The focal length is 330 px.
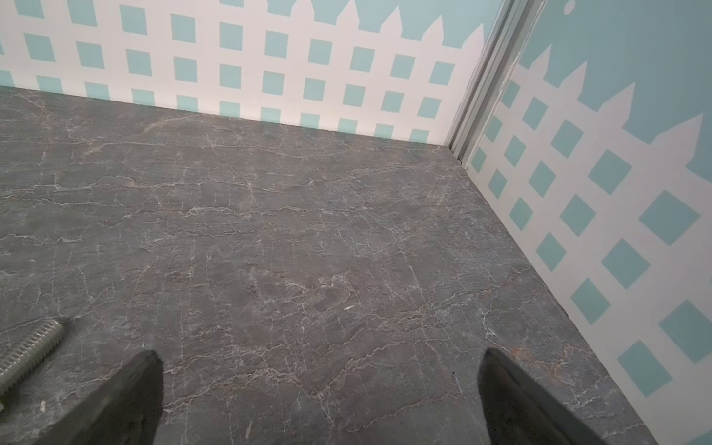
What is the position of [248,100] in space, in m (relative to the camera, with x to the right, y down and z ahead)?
(-0.160, -0.169, 0.452)

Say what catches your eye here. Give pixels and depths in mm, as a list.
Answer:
- silver hex-head screw (1, 373): 158 mm

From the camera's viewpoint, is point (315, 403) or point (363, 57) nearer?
point (315, 403)

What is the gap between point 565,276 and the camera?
0.379 metres

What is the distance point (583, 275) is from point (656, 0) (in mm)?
238

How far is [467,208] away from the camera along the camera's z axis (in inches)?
15.74

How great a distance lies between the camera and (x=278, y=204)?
321mm

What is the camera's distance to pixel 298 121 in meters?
0.485

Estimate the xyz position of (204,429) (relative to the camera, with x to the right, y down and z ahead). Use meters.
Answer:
(-0.082, 0.102, 0.179)

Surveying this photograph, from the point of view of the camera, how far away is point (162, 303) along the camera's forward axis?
21.8 centimetres

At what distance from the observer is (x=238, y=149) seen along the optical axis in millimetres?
373

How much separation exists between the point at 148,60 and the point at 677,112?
1.828ft

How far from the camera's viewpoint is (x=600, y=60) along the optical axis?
340mm

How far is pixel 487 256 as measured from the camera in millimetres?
346

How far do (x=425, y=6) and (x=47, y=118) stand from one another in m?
0.475

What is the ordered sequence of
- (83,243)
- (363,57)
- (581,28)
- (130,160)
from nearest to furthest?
1. (83,243)
2. (130,160)
3. (581,28)
4. (363,57)

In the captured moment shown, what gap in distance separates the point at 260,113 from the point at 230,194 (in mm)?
202

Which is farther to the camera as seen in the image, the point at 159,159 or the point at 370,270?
the point at 159,159
